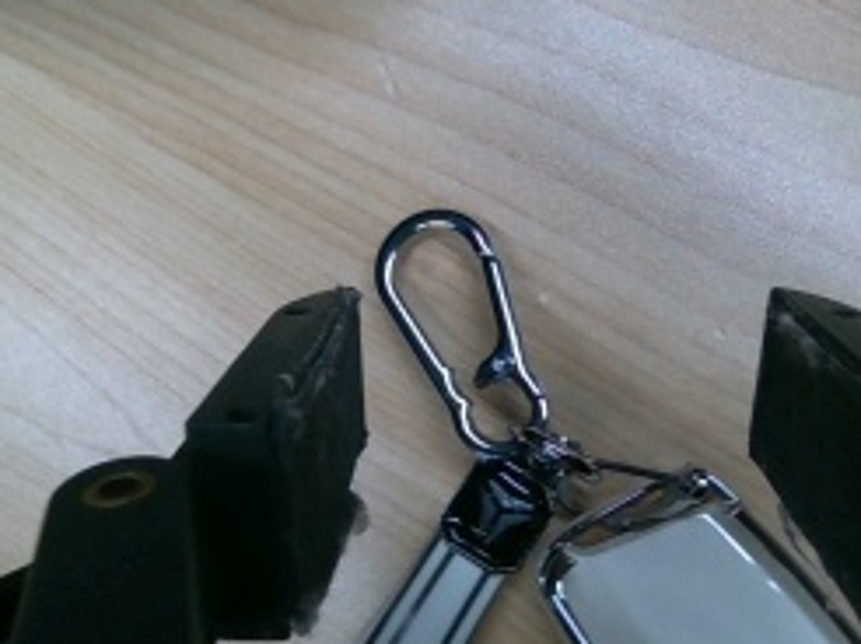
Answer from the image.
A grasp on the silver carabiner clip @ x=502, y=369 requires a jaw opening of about 1.9 cm.
